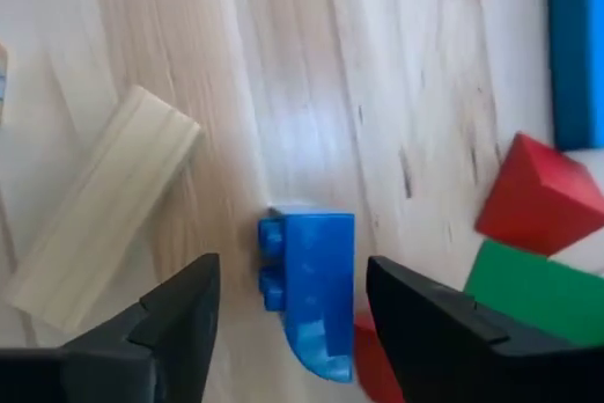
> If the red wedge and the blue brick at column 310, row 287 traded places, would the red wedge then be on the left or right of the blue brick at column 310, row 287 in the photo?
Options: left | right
left
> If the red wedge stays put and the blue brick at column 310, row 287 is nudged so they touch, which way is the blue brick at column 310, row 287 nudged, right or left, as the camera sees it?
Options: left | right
right
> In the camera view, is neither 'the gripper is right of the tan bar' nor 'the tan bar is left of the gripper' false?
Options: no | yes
yes
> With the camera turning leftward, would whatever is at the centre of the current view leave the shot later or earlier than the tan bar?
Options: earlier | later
earlier
